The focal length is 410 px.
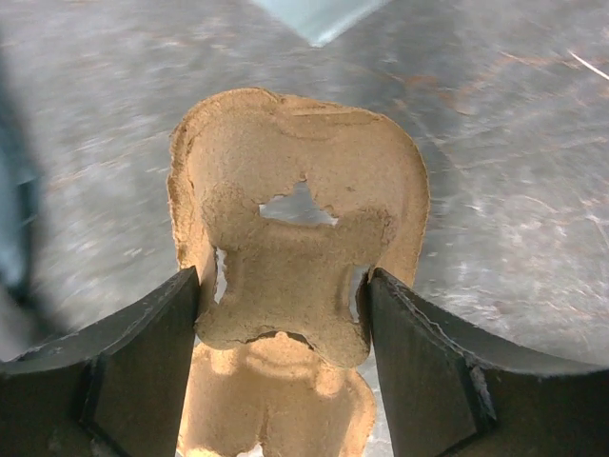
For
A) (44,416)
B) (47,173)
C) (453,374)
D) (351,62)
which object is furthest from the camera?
(47,173)

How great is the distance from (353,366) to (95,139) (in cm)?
29.9

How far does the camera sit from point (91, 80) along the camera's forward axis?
0.323 m

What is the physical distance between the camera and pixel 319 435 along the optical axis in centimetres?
17.0

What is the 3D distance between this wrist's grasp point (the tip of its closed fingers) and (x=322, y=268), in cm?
2.8

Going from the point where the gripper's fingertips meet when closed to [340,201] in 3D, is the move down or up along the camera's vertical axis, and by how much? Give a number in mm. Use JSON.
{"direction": "up", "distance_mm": 25}

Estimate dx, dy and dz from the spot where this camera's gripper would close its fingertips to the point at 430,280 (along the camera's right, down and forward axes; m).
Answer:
(0.088, 0.016, 0.115)

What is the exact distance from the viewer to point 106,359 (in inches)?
2.74

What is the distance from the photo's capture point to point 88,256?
36.3 cm

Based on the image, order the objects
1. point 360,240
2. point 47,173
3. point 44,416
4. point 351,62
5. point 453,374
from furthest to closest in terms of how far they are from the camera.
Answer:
point 47,173 > point 351,62 > point 360,240 > point 453,374 > point 44,416

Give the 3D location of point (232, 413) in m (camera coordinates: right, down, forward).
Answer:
(-0.030, 0.078, 0.171)

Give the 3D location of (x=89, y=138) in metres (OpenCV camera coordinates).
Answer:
(-0.180, -0.075, 0.336)

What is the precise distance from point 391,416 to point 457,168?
0.559 feet

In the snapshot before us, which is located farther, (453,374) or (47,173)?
(47,173)

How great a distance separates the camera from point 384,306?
12.0cm

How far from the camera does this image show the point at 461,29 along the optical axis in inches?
9.10

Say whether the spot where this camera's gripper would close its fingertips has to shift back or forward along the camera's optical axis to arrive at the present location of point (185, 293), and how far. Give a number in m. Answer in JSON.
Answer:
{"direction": "back", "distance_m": 0.027}

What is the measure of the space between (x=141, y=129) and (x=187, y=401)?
22.0cm

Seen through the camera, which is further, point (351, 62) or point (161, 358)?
point (351, 62)

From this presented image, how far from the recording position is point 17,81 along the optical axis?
0.351 m

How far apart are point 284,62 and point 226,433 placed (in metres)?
0.219

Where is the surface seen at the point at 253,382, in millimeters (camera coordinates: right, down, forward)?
(-23, 68, 182)

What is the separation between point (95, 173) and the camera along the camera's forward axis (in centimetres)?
34.1

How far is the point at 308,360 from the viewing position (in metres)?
0.185

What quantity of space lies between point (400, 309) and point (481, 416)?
0.143 feet

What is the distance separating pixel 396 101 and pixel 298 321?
0.554 feet

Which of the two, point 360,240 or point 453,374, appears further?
point 360,240
